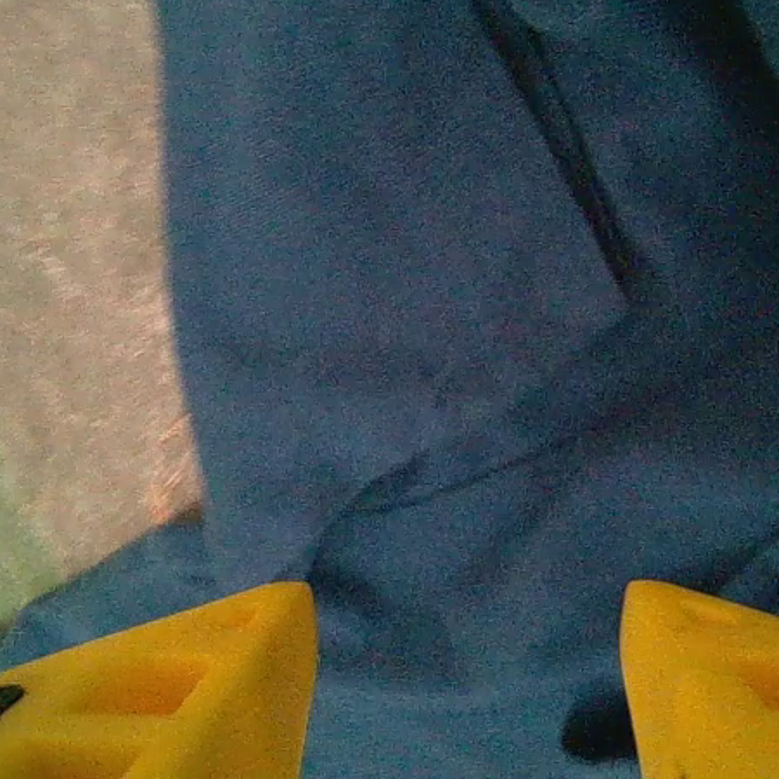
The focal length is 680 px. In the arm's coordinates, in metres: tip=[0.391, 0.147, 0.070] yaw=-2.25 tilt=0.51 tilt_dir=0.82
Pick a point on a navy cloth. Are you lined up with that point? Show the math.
Navy cloth: pixel (476, 416)
Where the gripper would land: (575, 466)
Gap right in the image ≈ -0.015 m
Gap up in the image ≈ 0.012 m
Image right, in the arm's axes = (cos(yaw), sin(yaw)) = (cos(-2.25), sin(-2.25)) = (-0.628, -0.778)
Image up, in the arm's axes = (-sin(yaw), cos(yaw)) = (0.778, -0.628)
Move = gap right × image right + gap up × image up = -0.015 × (-0.628, -0.778) + 0.012 × (0.778, -0.628) = (0.019, 0.004) m
Target = tip + move = (0.391, 0.147) + (0.019, 0.004) = (0.410, 0.151) m
Length of the move = √(0.019² + 0.004²) = 0.019 m
Lined up (within 0.02 m)? 0.019 < 0.02, so yes
